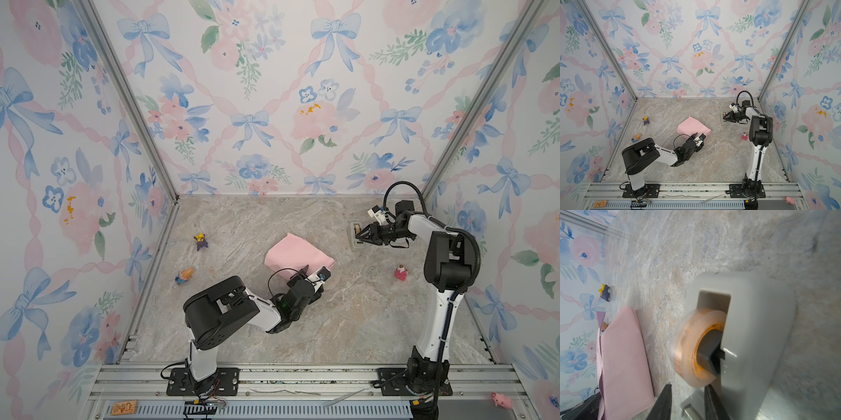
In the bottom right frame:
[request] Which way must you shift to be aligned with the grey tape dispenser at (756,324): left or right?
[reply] right
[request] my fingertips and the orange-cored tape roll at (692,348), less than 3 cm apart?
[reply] no
